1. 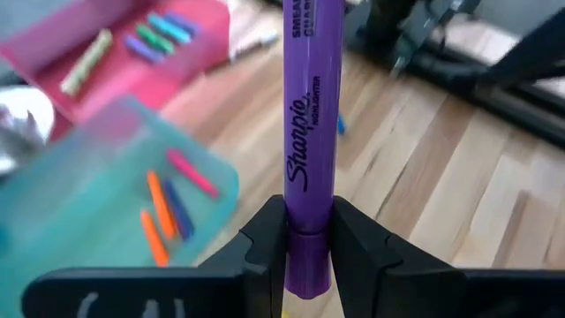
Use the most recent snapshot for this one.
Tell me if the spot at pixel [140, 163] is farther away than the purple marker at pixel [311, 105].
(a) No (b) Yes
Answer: b
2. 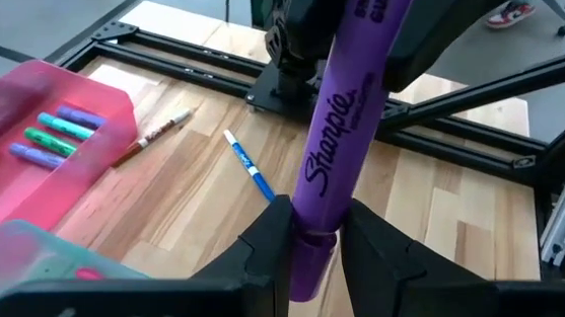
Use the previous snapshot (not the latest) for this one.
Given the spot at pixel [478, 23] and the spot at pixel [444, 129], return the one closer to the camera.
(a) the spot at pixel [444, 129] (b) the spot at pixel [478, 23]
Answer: a
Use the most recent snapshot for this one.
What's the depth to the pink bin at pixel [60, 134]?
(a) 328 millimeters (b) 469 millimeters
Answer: b
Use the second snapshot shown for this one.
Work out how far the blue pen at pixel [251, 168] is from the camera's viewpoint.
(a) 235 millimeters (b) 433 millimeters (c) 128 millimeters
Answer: b
